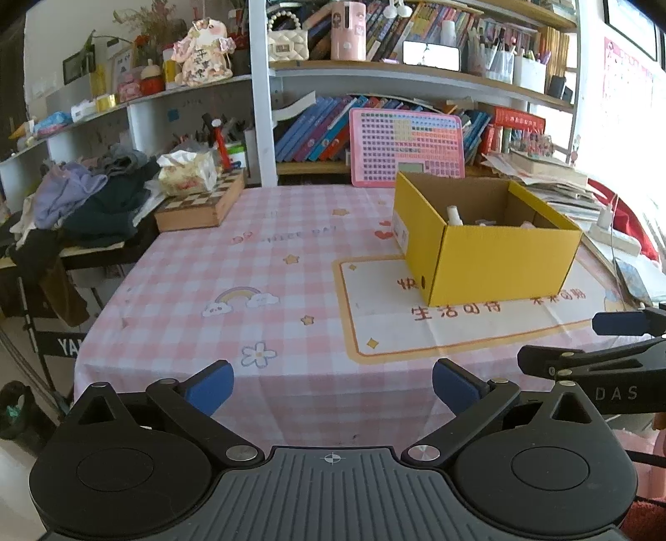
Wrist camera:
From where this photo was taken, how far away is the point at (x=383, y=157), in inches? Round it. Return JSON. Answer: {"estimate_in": 29}
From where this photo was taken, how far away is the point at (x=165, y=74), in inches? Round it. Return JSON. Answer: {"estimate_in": 24}
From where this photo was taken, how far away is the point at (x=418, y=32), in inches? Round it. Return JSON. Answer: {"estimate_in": 24}
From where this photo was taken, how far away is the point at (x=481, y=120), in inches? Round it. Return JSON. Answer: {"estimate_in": 30}
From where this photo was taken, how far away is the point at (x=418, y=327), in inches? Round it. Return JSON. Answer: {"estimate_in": 14}
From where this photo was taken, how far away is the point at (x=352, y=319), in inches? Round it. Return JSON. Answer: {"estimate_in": 15}
